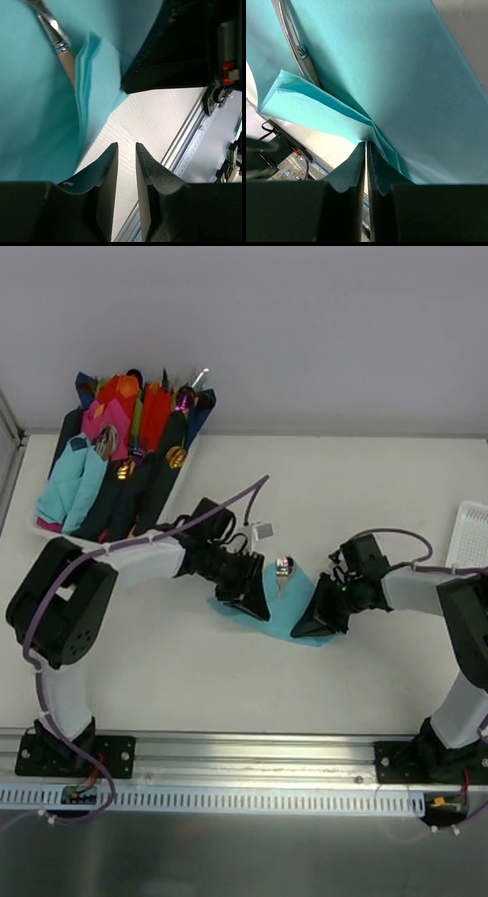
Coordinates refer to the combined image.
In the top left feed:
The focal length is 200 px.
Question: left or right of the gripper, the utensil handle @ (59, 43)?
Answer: left

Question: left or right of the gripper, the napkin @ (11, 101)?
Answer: left

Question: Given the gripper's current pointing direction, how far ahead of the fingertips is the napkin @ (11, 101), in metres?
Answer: approx. 0.007 metres

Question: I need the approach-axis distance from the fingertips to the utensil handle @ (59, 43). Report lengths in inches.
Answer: approx. 1.7 inches

